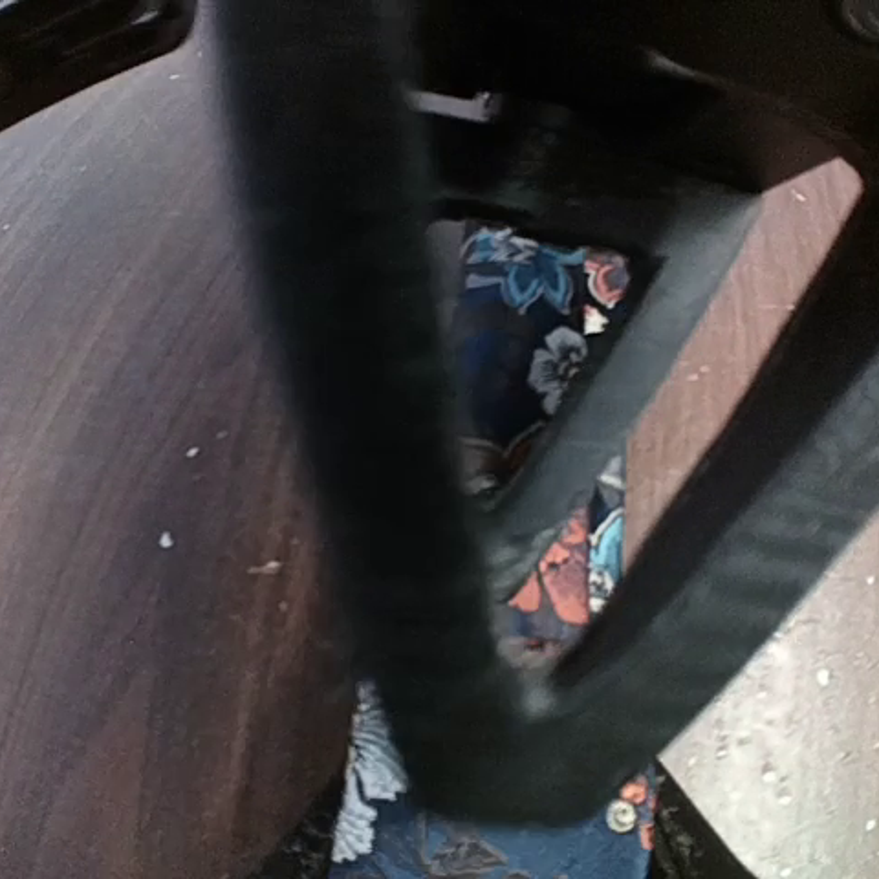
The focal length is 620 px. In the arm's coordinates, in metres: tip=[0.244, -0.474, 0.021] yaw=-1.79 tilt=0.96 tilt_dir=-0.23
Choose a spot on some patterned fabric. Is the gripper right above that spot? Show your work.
Patterned fabric: pixel (535, 306)
Spot straight below the gripper: (502, 777)
Error right in the picture ~ 0.006 m
Error up in the picture ~ 0.083 m
Picture right, in the arm's axes = (cos(yaw), sin(yaw)) = (cos(-1.79), sin(-1.79)) = (-0.217, -0.976)
Picture up, in the arm's axes = (-sin(yaw), cos(yaw)) = (0.976, -0.217)
Move = error right * picture right + error up * picture up = 0.006 * (-0.217, -0.976) + 0.083 * (0.976, -0.217) = (0.080, -0.024) m
New position = tip + move = (0.244, -0.474) + (0.080, -0.024) = (0.324, -0.498) m
Distance to move = sqrt(0.080**2 + (-0.024)**2) = 0.084 m
Lined up (within 0.02 m)? 0.084 >= 0.02, so no
